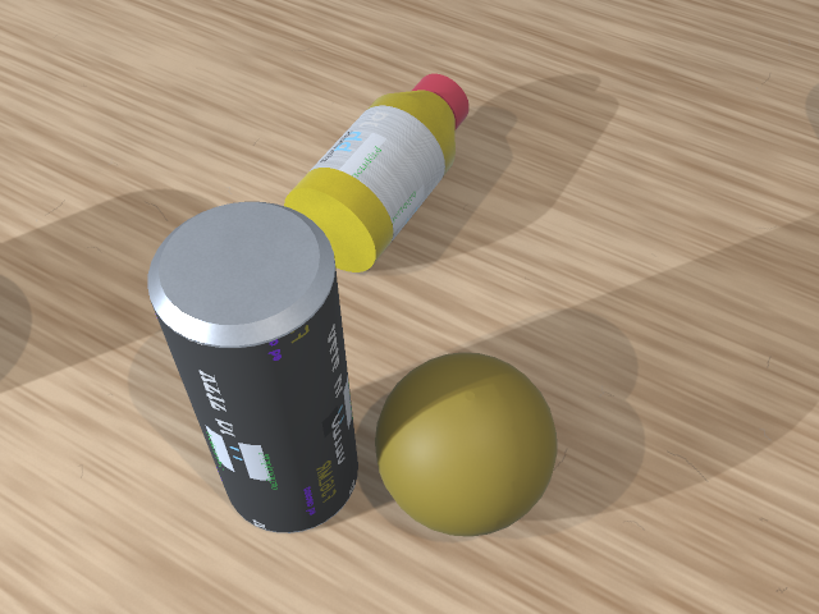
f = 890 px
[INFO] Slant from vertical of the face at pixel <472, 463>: 52°
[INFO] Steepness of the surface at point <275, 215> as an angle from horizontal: 0°
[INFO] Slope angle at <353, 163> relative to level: 1°
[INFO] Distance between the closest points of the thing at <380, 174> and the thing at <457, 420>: 2.9 inches
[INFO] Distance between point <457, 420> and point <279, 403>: 2.5 inches
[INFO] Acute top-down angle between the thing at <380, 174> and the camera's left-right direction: 59°
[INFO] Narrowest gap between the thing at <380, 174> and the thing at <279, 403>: 2.9 inches
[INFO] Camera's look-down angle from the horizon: 53°
